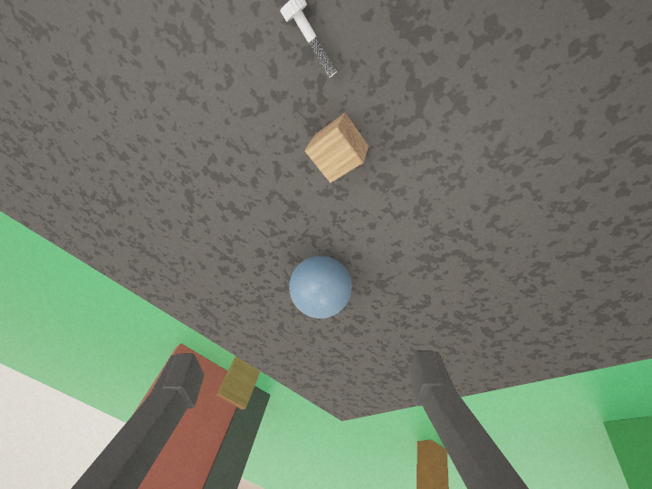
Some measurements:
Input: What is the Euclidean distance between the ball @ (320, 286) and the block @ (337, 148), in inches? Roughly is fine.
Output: 5 in
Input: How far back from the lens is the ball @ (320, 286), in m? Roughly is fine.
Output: 0.27 m
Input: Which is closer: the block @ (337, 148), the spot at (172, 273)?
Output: the block @ (337, 148)
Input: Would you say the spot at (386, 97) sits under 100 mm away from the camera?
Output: no
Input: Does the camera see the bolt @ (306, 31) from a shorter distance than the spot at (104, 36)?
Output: yes
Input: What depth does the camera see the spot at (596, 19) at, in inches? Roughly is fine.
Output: 6 in
